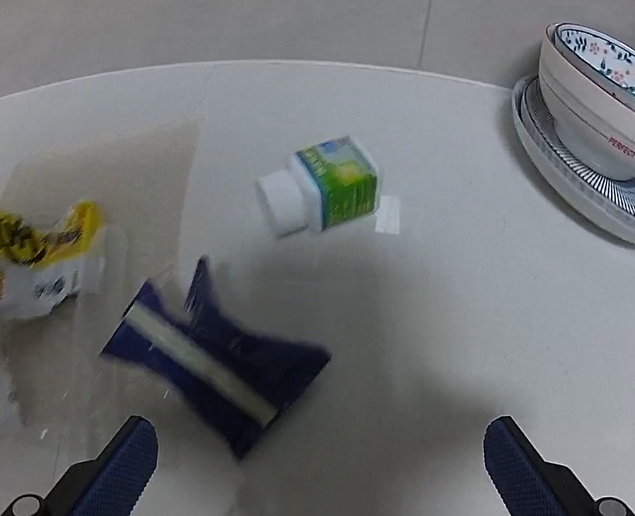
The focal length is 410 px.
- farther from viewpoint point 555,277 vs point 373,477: point 555,277
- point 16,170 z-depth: 0.301 metres
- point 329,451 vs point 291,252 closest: point 329,451
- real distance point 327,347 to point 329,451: 0.054 metres
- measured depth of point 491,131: 0.308 metres
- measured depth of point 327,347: 0.210 metres
